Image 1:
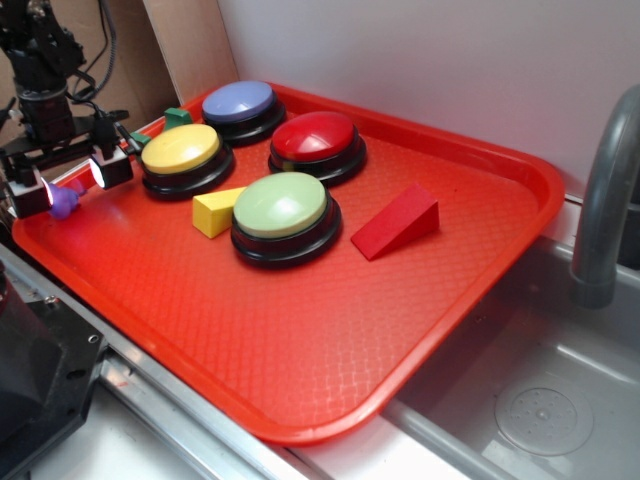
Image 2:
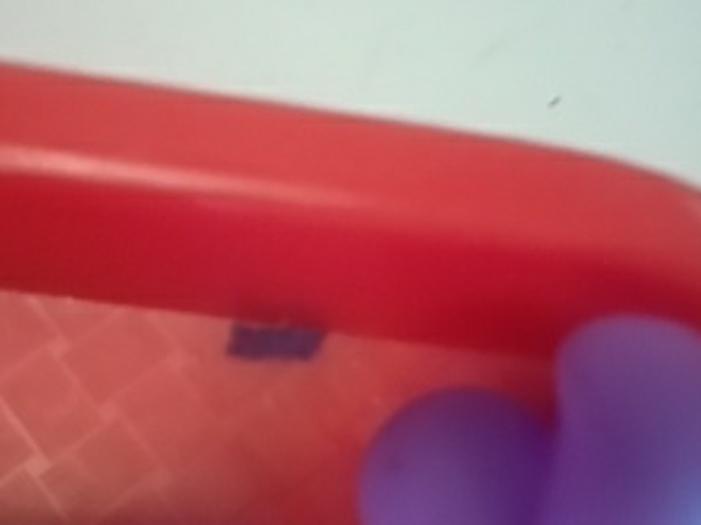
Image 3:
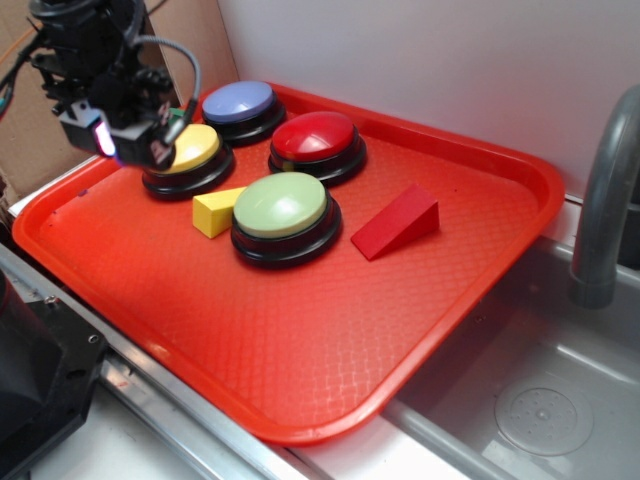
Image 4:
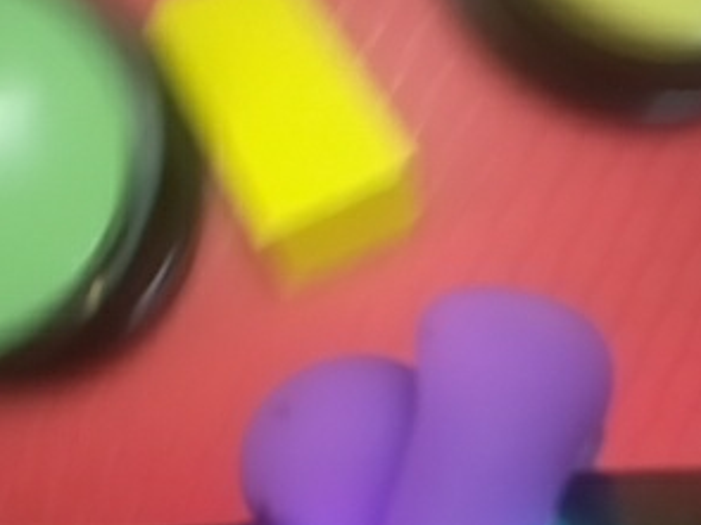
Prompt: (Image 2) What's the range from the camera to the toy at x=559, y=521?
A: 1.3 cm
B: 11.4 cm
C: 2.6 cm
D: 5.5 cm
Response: D

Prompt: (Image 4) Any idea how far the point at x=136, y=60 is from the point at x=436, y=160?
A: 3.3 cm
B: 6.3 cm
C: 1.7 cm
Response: B

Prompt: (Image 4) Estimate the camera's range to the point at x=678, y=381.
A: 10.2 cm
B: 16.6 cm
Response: B

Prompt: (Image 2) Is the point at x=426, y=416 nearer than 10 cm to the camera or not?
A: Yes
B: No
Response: A

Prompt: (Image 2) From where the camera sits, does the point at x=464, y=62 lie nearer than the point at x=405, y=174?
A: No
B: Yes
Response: A

